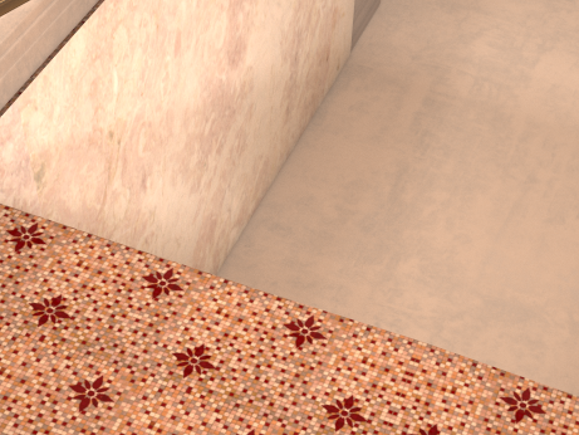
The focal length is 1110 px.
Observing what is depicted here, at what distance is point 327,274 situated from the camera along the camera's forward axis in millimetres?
8148

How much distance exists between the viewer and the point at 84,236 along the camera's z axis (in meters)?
4.29

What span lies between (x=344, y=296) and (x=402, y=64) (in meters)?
2.72

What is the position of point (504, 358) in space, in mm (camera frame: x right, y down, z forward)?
(1509, 989, 7645)

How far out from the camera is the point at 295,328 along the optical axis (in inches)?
158

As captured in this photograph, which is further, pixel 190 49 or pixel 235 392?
pixel 190 49

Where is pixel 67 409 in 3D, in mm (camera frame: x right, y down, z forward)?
(-748, 648, 3746)

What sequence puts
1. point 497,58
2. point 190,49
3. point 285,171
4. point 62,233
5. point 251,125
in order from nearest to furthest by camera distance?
1. point 62,233
2. point 190,49
3. point 251,125
4. point 285,171
5. point 497,58

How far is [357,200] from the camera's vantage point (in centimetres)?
869

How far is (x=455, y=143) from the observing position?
918cm

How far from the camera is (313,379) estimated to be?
3854 millimetres

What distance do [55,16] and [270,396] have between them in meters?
2.12

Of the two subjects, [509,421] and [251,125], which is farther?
[251,125]

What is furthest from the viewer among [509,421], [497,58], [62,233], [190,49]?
[497,58]

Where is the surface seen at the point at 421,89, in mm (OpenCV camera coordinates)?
(1140, -1088, 9638)

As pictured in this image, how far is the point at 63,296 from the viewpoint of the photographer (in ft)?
13.4

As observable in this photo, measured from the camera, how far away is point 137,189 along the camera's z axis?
6.31 meters

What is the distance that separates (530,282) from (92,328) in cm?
485

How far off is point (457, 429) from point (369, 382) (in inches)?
13.9

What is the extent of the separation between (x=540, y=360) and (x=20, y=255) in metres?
4.48

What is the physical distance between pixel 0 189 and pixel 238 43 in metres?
2.62

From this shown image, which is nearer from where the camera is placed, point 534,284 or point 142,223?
point 142,223

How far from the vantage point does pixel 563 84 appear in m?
9.75
